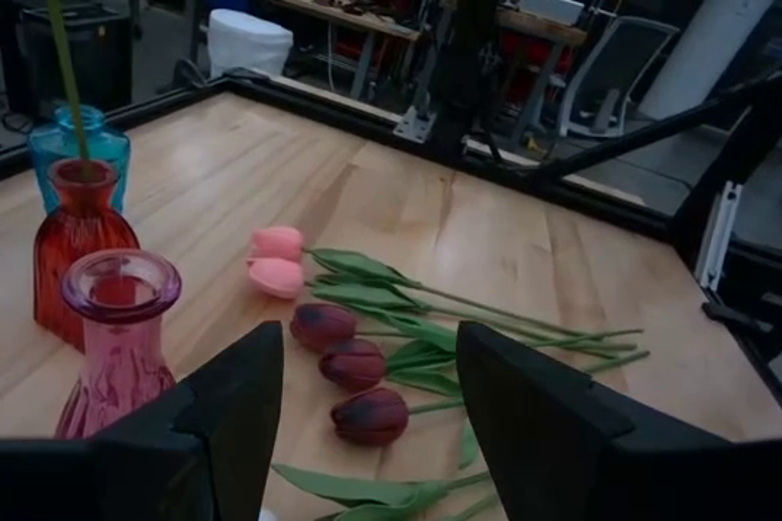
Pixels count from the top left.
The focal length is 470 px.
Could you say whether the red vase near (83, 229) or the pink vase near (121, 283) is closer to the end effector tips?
My pick is the pink vase.
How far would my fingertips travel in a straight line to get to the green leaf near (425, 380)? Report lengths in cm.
Approximately 25.3 cm.
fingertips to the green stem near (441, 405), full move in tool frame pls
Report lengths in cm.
The hand-frame displacement from the fingertips to the green stem near (441, 405) is 6.7 cm right, 14.9 cm down and 17.8 cm forward.
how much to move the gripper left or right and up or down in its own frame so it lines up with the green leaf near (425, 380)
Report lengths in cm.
It's 5.9 cm right and 14.4 cm down in the gripper's frame.
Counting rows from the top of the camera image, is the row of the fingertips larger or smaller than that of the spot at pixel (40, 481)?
The row number is smaller for the fingertips.
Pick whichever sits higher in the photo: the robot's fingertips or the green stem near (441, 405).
In the photo, the robot's fingertips appear higher than the green stem near (441, 405).
